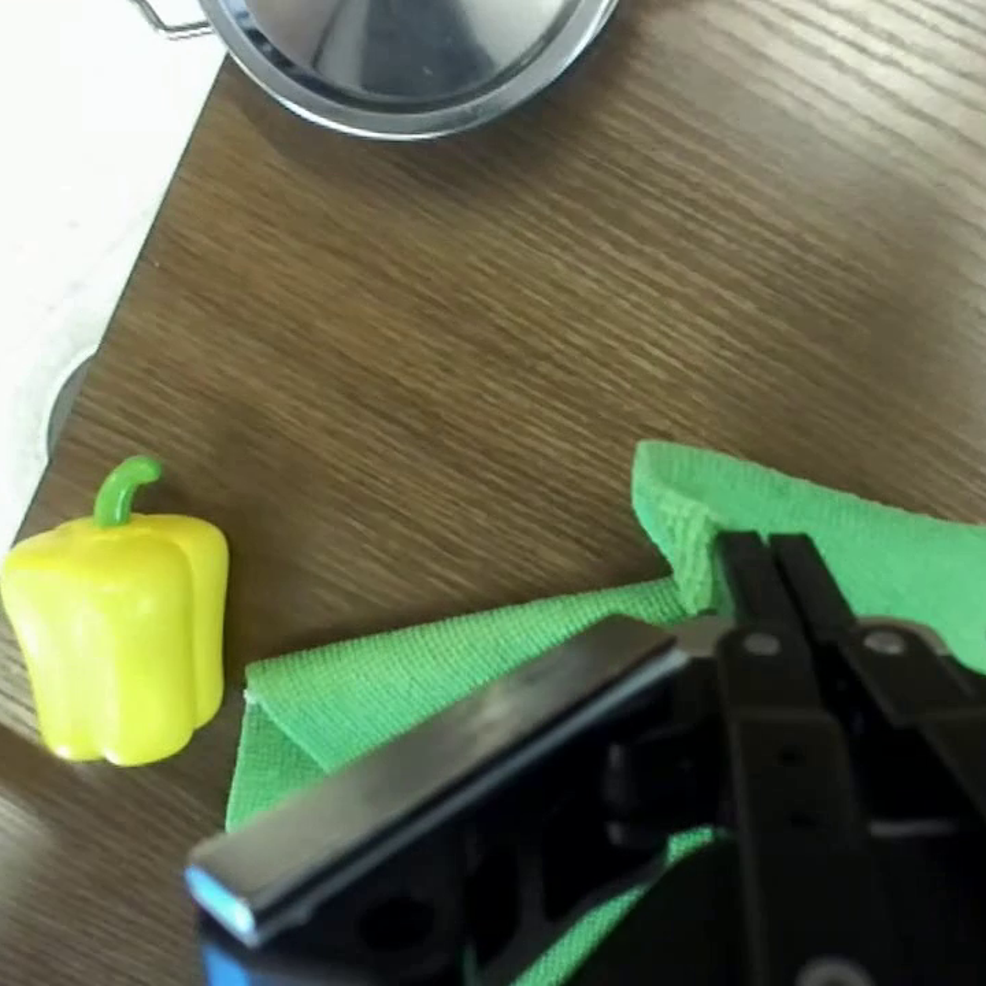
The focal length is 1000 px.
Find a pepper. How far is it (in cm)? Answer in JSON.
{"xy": [119, 641], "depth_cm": 23.3}
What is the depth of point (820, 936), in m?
0.07
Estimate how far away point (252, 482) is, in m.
0.26
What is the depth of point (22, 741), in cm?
28.3
